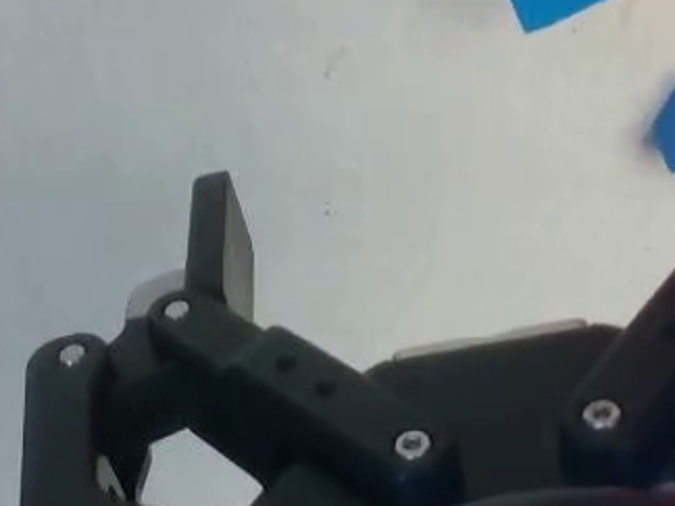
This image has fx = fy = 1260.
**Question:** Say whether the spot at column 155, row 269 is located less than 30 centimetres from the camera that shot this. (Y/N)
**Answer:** N.

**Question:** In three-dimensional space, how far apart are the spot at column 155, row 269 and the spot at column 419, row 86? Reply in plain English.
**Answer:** The direct distance between the spot at column 155, row 269 and the spot at column 419, row 86 works out to 12.9 centimetres.

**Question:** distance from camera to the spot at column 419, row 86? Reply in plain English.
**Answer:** The estimated depth of the spot at column 419, row 86 from the camera is 44.9 centimetres.

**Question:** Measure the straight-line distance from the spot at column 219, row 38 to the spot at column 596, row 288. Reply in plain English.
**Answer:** The spot at column 219, row 38 and the spot at column 596, row 288 are 18.7 centimetres apart.

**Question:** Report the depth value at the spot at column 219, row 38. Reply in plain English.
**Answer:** From the viewpoint of this photo, the spot at column 219, row 38 is 43.2 centimetres away.

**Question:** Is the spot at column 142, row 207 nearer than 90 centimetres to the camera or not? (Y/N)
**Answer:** Y.

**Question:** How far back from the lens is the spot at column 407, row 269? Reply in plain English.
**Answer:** The spot at column 407, row 269 is at a depth of 50.3 centimetres.

